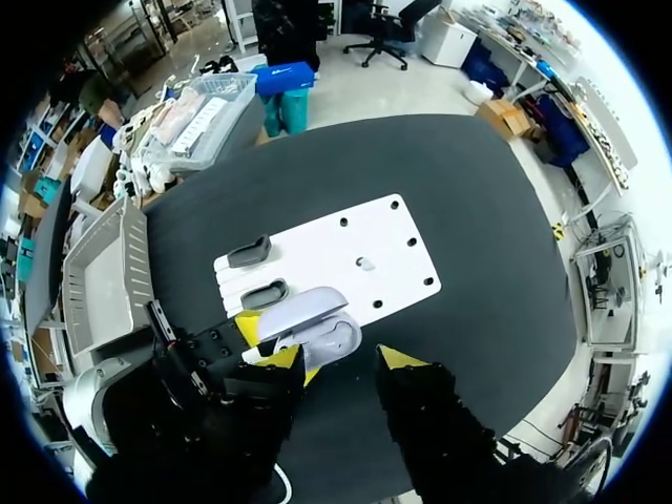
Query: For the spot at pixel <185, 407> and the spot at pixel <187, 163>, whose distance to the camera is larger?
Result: The spot at pixel <187, 163> is further.
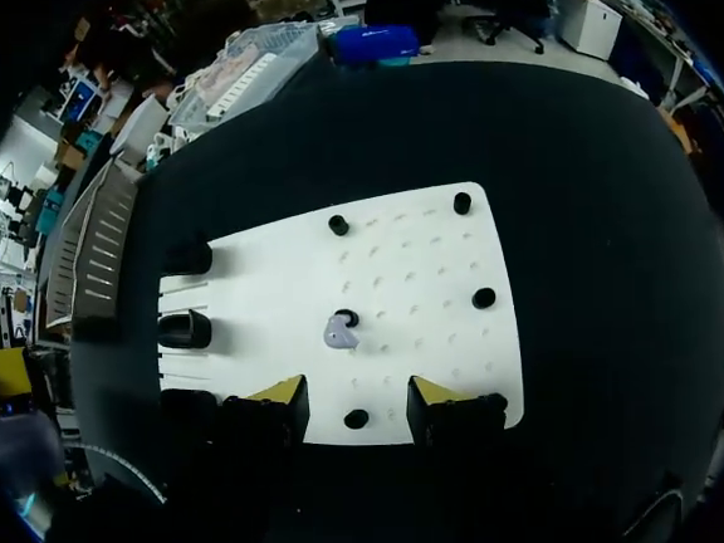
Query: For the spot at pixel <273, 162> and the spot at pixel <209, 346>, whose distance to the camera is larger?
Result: The spot at pixel <273, 162> is further.
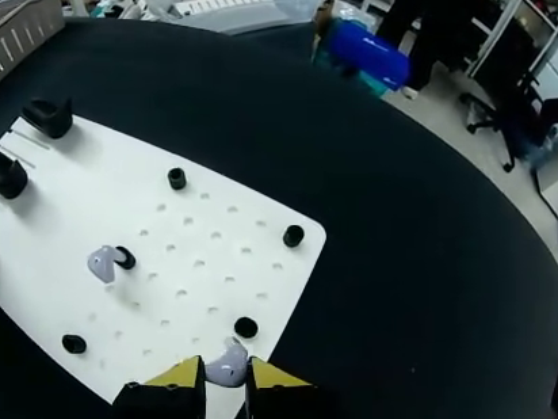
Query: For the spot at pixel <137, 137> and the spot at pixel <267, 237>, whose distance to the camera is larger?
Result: The spot at pixel <137, 137> is further.
